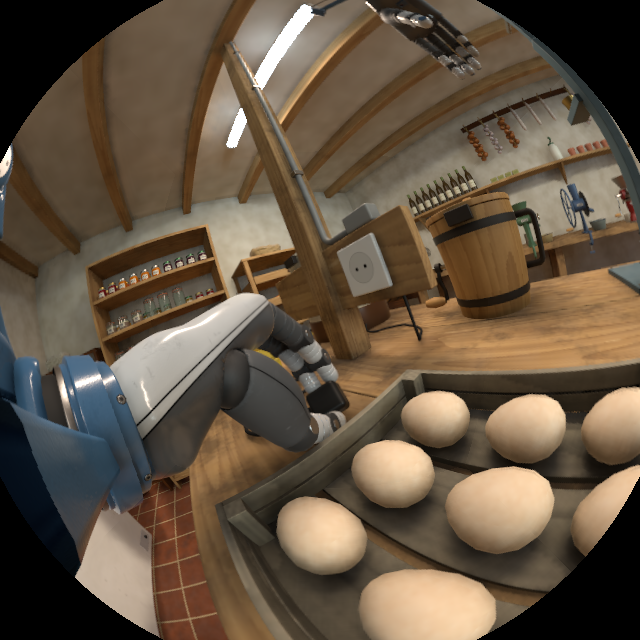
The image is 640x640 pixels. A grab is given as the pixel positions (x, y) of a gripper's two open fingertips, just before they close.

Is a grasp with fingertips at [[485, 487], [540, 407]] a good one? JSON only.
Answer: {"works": false, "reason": "blocked"}

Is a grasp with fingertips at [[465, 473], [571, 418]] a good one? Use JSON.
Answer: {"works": true}

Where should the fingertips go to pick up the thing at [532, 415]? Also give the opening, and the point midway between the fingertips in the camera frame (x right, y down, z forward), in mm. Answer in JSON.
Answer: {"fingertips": [[470, 448], [569, 430]], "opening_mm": 71, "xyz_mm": [123, 74, 73]}

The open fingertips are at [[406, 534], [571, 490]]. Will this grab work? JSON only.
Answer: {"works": true}

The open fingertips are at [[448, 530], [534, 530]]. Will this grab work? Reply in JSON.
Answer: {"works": false, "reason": "too_narrow"}

